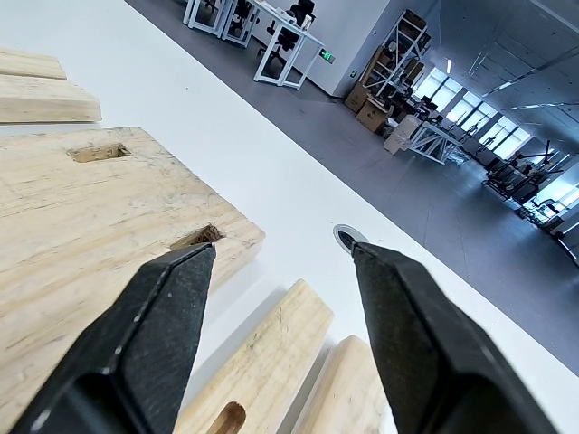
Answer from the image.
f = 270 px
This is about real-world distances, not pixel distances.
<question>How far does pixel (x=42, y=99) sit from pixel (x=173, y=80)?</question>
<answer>21.6 cm.</answer>
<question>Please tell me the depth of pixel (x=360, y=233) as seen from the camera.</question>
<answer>34.1 cm.</answer>
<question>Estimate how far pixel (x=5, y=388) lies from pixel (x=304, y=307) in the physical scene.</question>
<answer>14.1 cm.</answer>
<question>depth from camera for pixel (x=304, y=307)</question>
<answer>18.2 cm.</answer>
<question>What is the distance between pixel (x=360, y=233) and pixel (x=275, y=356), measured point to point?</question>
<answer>22.7 cm.</answer>
